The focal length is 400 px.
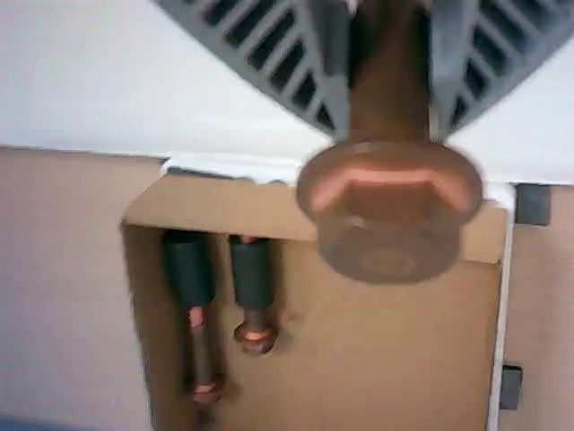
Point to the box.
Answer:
[395, 360]

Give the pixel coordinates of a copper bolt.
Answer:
(390, 211)

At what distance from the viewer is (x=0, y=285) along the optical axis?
0.989 feet

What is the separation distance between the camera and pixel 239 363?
30.1 centimetres
